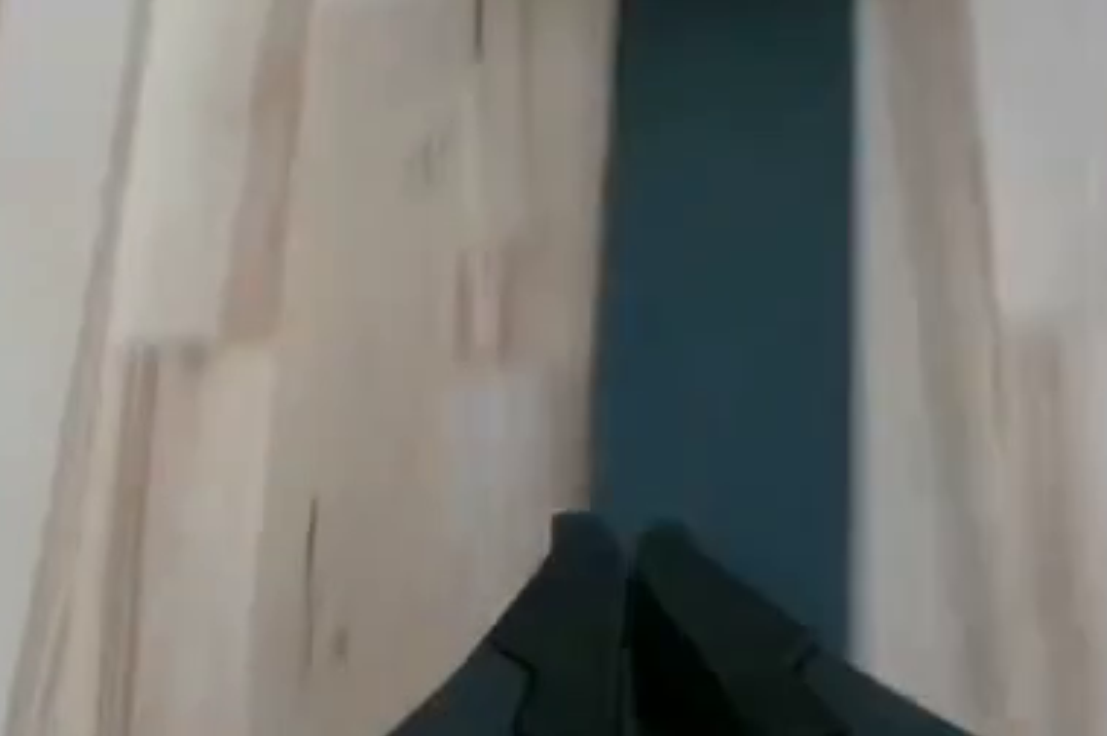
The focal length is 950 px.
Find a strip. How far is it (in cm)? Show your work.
Position in the image: (734, 226)
Edge pixels: (606, 263), (849, 264)
Span in the image = sqrt((849 - 606)^2 + (264 - 263)^2) = 243 px
True span ≈ 5.9 cm
Distance from the camera = focal length * true span / span in the image = 950 * 5.9 / 243 = 23.1 cm
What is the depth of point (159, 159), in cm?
24.9
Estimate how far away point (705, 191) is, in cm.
23.6
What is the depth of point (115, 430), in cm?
23.1
